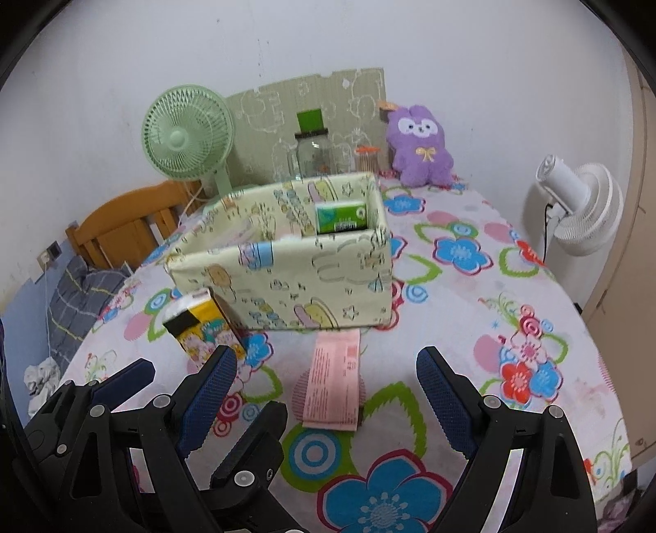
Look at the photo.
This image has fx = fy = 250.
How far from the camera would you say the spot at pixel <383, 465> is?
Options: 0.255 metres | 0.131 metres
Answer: 0.131 metres
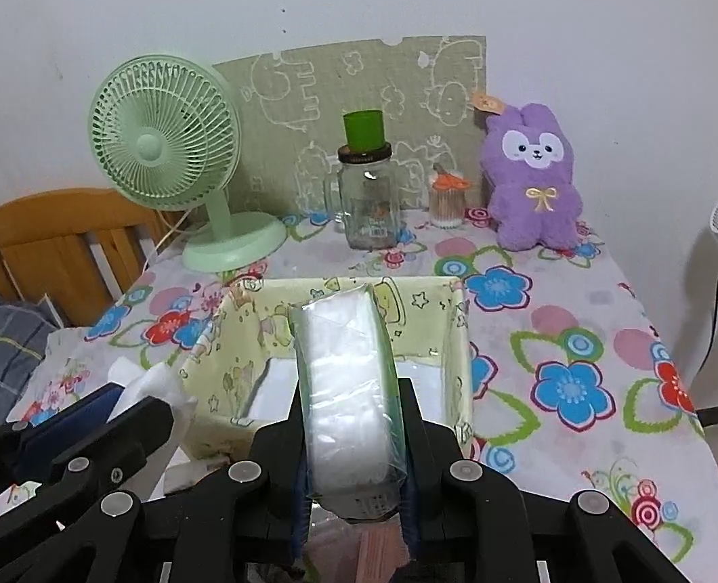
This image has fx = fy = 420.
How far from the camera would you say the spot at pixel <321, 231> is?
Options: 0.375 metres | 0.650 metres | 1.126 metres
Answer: 0.650 metres
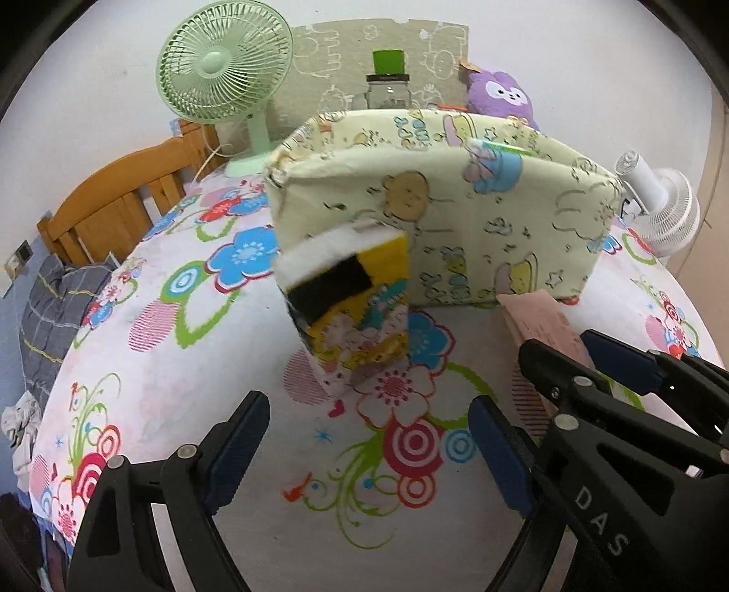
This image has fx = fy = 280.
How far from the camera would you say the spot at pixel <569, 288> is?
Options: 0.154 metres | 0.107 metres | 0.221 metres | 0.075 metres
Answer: 0.154 metres
